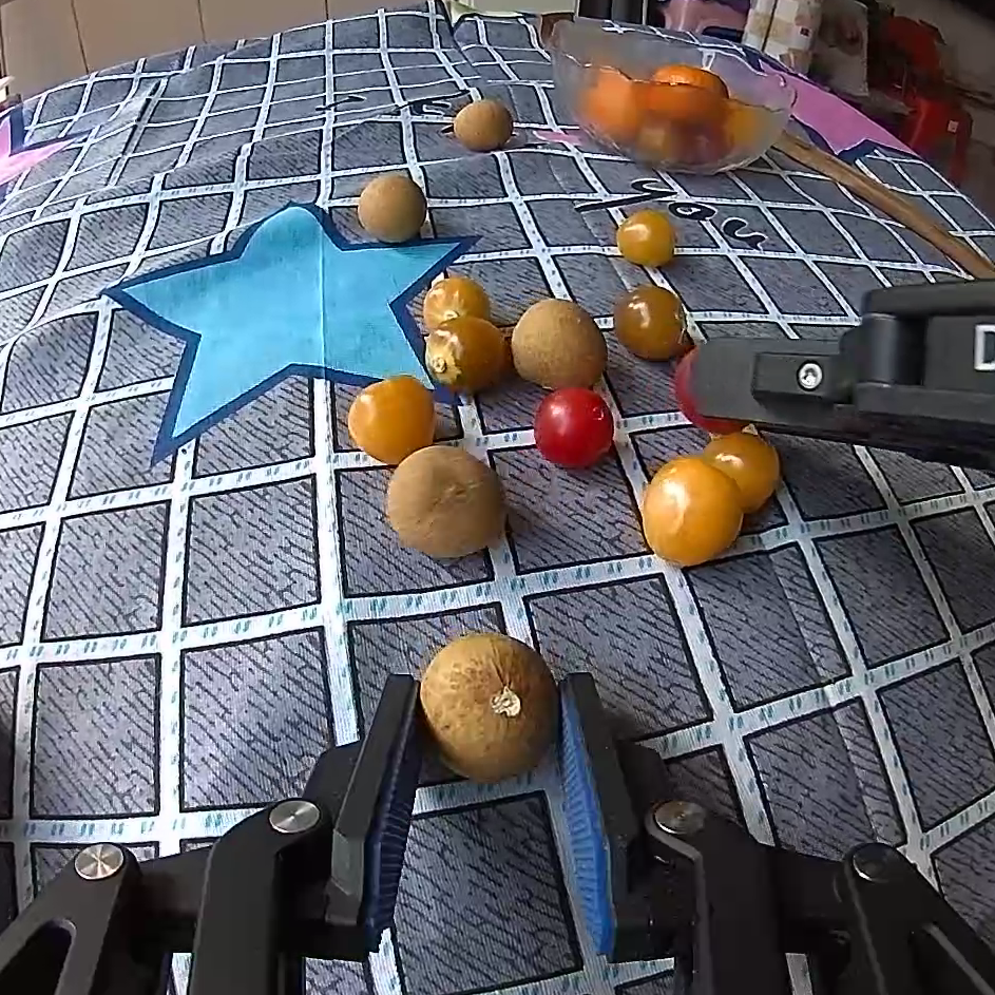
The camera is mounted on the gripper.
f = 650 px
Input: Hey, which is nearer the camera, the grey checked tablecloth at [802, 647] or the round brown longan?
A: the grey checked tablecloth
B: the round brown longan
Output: B
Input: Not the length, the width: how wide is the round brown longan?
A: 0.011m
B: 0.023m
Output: B
